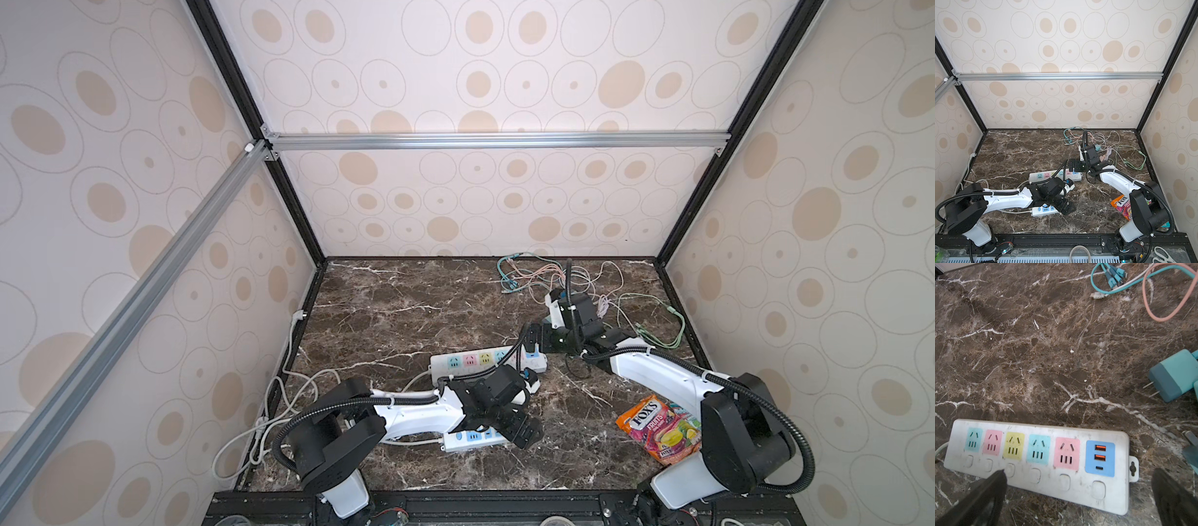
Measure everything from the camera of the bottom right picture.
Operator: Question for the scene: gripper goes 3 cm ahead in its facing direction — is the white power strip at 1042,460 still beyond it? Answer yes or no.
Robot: yes
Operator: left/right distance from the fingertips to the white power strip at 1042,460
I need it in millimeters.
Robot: 46 mm to the left, more or less.
